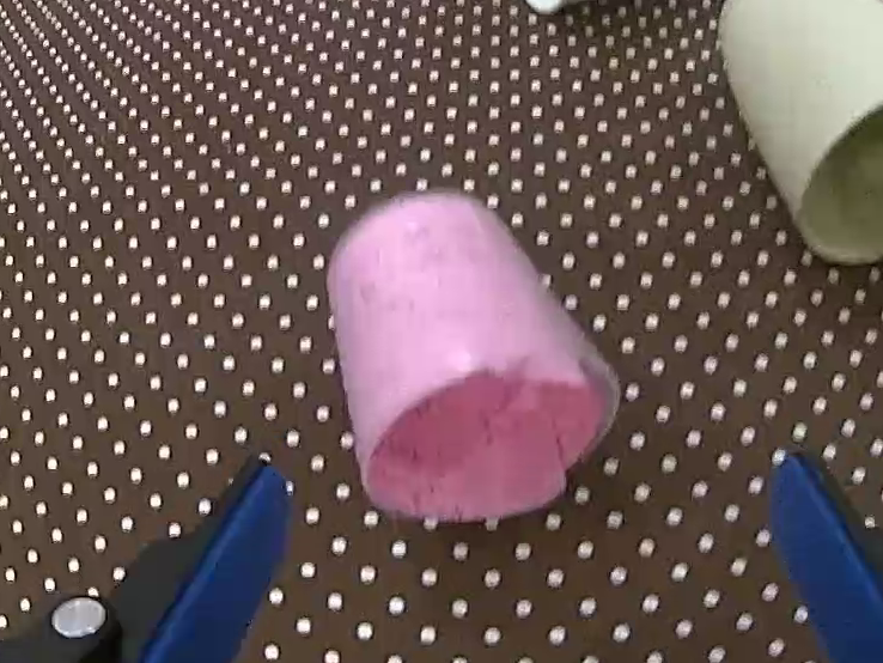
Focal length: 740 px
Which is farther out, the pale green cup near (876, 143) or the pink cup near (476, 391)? It's the pale green cup.
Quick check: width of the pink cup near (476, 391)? I'd estimate 0.059 m.
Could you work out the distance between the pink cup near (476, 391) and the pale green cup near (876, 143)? Looks like 0.187 m.
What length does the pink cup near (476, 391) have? I'd guess 0.090 m.
